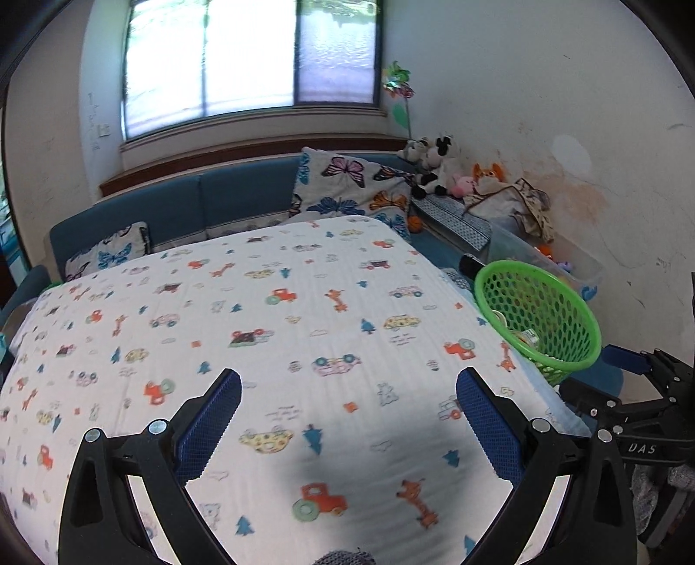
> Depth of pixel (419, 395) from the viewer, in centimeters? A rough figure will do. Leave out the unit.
26
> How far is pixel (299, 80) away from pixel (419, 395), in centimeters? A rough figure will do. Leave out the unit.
215
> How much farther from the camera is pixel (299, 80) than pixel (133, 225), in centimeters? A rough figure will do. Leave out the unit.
52
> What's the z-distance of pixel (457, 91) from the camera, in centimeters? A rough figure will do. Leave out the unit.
105
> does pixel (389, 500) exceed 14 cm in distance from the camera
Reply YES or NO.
YES.
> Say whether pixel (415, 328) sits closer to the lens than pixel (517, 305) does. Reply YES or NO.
YES.
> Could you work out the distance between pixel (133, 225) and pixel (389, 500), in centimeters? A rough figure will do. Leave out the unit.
144
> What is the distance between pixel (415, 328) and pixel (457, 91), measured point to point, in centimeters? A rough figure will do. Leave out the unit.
145
